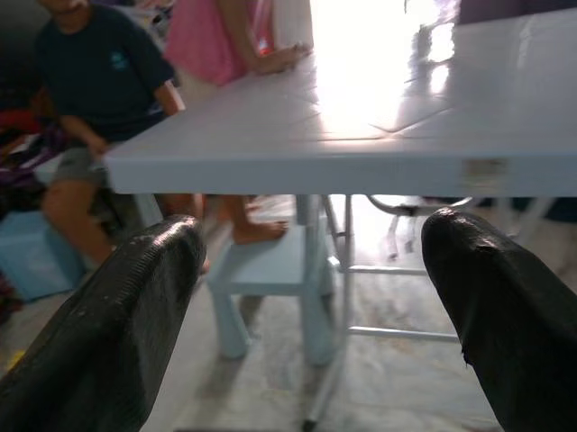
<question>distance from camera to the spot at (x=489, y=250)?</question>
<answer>Maybe 7.4 centimeters.</answer>
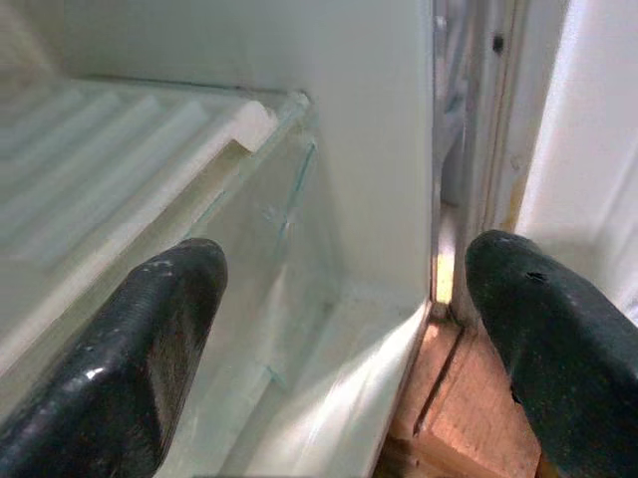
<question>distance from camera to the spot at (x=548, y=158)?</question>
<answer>Maybe 22.6 centimeters.</answer>
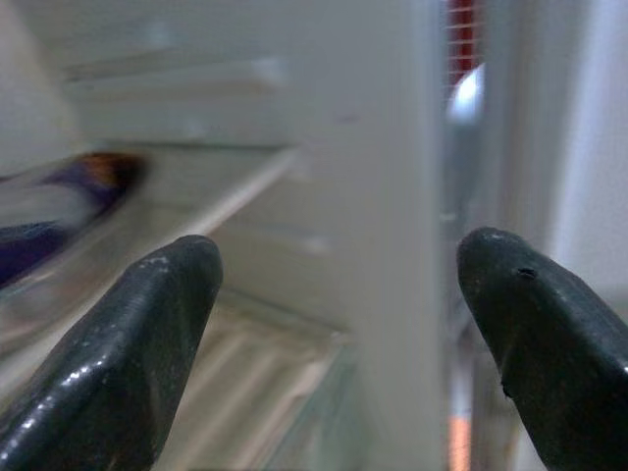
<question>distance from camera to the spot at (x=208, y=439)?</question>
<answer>Maybe 26.0 centimeters.</answer>
